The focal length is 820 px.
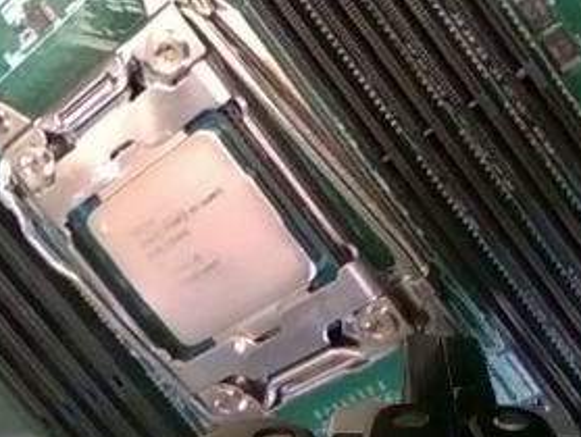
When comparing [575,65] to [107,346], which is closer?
[575,65]

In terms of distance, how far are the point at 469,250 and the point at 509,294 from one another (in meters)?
0.012

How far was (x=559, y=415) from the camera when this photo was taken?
16.6cm

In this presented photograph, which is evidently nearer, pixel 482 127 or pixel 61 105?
pixel 482 127

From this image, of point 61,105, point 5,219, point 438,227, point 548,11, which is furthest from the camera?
point 5,219

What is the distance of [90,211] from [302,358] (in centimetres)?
5.7

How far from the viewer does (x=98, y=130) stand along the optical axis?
17.6cm

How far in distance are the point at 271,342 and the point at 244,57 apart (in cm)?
6.3

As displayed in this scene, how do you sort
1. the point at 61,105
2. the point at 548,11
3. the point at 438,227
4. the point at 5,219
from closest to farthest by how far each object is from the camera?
the point at 548,11
the point at 438,227
the point at 61,105
the point at 5,219

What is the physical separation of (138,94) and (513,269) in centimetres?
8.3

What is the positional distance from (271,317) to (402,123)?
0.054 meters

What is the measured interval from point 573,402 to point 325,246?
0.193ft

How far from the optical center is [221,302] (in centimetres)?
18.2

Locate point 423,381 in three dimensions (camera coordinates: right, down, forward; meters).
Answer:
(0.021, 0.026, 0.131)

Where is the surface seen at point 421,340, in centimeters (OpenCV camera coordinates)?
(2.4, 2.2, 15.0)

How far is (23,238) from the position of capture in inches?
8.01

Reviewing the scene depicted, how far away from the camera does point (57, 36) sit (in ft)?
0.582

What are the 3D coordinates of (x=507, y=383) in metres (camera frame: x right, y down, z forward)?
(0.046, 0.035, 0.174)

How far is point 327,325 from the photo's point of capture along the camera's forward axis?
176 millimetres

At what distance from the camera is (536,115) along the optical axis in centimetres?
13.9

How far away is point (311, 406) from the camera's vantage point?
0.643ft

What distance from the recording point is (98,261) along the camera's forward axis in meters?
0.193

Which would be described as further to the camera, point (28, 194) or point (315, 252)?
point (28, 194)
